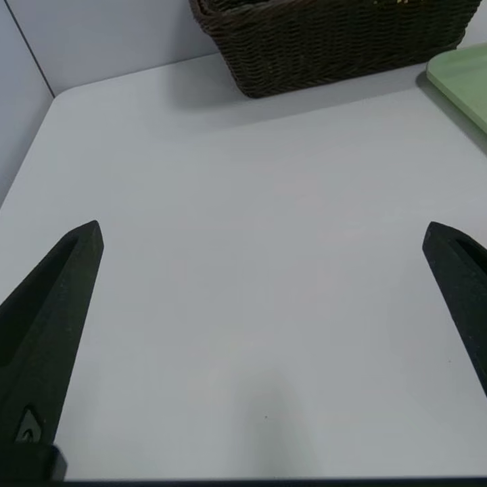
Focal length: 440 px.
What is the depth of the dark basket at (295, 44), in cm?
45.1
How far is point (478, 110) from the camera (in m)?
0.35
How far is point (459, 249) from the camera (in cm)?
10.6
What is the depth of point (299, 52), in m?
0.42
